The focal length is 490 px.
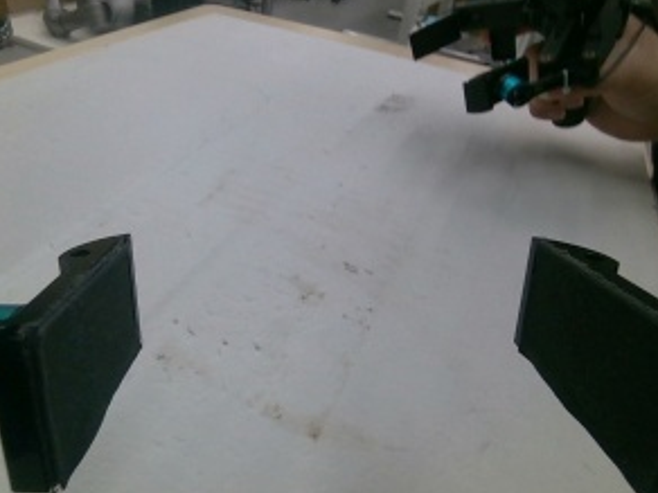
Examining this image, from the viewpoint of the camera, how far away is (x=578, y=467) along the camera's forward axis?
0.186 metres

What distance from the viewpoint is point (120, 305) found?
0.087m

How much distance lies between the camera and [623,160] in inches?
17.02

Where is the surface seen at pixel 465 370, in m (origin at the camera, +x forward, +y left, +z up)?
(0.214, -0.057, -0.052)

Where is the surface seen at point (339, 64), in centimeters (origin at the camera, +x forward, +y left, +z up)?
(55.2, -1.0, 20.6)

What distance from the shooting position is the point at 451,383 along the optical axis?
0.207 metres

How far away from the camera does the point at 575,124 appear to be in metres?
0.391

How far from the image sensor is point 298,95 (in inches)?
17.70

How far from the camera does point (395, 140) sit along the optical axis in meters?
0.397

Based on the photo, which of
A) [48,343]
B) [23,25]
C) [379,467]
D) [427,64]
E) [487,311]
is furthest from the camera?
[23,25]

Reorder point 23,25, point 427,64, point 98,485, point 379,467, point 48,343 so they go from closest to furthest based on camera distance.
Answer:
point 48,343, point 98,485, point 379,467, point 427,64, point 23,25

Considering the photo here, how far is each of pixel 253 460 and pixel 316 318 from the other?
0.243 ft

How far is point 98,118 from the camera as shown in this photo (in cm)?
35.3

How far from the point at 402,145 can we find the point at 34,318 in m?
0.354

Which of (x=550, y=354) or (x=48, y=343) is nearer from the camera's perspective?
(x=48, y=343)

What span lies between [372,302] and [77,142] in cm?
23.2

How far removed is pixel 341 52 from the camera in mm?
587

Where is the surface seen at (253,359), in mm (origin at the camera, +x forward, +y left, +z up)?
(199, 31, -46)

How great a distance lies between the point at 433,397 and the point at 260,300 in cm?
8.6

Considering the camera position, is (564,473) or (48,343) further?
(564,473)

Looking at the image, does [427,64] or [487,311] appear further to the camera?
[427,64]

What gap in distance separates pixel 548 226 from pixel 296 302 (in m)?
0.184

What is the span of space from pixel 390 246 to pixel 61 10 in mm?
2527
